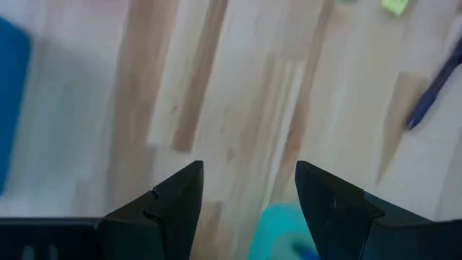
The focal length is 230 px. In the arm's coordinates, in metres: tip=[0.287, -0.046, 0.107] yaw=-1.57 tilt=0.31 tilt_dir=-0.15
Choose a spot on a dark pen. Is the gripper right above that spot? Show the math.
Dark pen: at (427, 100)
Going straight down, the gripper lands at: (237, 146)
Offset right in the image ≈ 0.192 m
Offset up in the image ≈ 0.044 m
Image right, in the arm's axes = (cos(yaw), sin(yaw)) = (cos(-1.57), sin(-1.57)) = (0.001, -1.000)
Image up, in the arm's axes = (-sin(yaw), cos(yaw)) = (1.000, 0.001)
Move = offset right × image right + offset up × image up = 0.192 × (0.001, -1.000) + 0.044 × (1.000, 0.001) = (0.044, -0.192) m
Target = tip + move = (0.287, -0.046) + (0.044, -0.192) = (0.331, -0.238) m
Distance to move = √(0.044² + (-0.192)²) = 0.197 m
Lined up (within 0.02 m)? 0.197 ≥ 0.02, so no
